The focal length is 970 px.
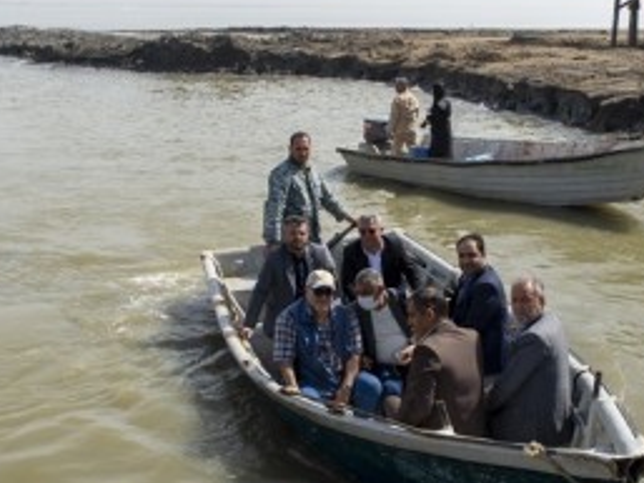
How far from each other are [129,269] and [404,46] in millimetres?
37679

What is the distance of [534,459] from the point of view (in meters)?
5.09

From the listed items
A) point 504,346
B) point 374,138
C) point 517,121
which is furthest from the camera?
point 517,121

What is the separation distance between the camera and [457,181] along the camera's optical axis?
17.7 metres

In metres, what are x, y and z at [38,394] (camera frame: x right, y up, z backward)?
(-2.61, -1.42, -9.17)

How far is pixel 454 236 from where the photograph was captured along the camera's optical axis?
615 inches

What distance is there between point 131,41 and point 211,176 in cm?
3952

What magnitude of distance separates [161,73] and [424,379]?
46306 mm

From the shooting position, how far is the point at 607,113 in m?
24.6

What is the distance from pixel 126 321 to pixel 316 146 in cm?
1524

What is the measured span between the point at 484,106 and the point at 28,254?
21.4m

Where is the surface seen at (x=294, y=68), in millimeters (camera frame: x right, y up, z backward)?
(-1310, 8570, -48546)

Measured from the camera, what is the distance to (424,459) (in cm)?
574

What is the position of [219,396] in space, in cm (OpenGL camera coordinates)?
(-94, -144, -904)

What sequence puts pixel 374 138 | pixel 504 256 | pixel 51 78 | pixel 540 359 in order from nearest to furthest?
pixel 540 359 < pixel 504 256 < pixel 374 138 < pixel 51 78

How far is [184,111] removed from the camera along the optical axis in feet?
112

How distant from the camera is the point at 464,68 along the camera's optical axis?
36.8 meters

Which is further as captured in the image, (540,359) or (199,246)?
(199,246)

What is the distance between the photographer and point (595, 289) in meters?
12.5

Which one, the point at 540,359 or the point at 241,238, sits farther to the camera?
the point at 241,238

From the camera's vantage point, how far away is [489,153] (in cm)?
1898

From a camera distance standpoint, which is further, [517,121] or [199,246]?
[517,121]

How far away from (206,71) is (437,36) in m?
19.0
